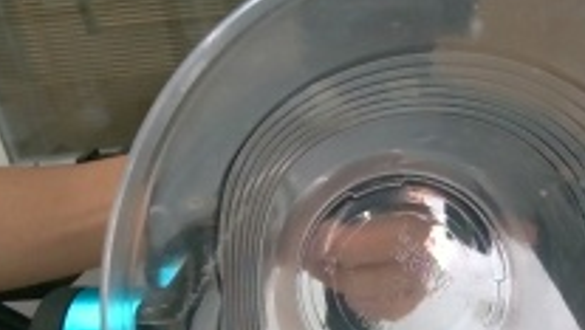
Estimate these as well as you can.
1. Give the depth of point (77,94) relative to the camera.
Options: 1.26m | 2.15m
2.15m
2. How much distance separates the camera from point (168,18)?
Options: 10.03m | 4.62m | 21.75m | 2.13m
2.13m
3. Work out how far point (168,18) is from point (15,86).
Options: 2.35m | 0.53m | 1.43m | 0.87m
0.53m
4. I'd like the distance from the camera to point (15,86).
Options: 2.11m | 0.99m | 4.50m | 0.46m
2.11m
